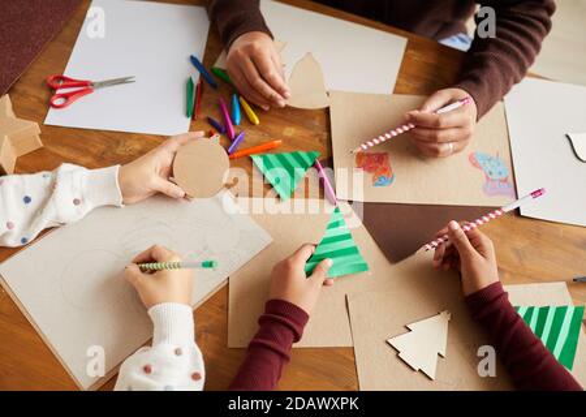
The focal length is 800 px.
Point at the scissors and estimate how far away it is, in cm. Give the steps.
Pixel: (80, 91)
Endpoints: (50, 99), (133, 78)
Size in pixels = √((133 - 50)² + (99 - 78)²) = 86 px
Actual size ≈ 12.3 cm
Depth = focal length · actual size / size in pixels = 800 · 12.3 / 86 = 114.4 cm
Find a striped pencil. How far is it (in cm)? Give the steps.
Pixel: (488, 216)
Endpoints: (423, 248), (544, 189)
Size in pixels = √((544 - 423)² + (248 - 189)²) = 135 px
Actual size ≈ 18.4 cm
Depth = focal length · actual size / size in pixels = 800 · 18.4 / 135 = 109.0 cm
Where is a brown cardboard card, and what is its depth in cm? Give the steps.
Pixel: (283, 248)
Endpoints: (228, 321), (365, 230)
Size in pixels = √((365 - 228)² + (321 - 230)²) = 164 px
Actual size ≈ 21.5 cm
Depth = focal length · actual size / size in pixels = 800 · 21.5 / 164 = 104.9 cm
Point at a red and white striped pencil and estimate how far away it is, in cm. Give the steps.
Pixel: (405, 127)
Endpoints: (350, 153), (469, 98)
Size in pixels = √((469 - 350)² + (153 - 98)²) = 131 px
Actual size ≈ 18.7 cm
Depth = focal length · actual size / size in pixels = 800 · 18.7 / 131 = 114.2 cm
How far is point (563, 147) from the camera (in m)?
1.185
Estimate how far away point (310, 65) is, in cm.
121.4
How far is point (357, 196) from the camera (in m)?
1.112
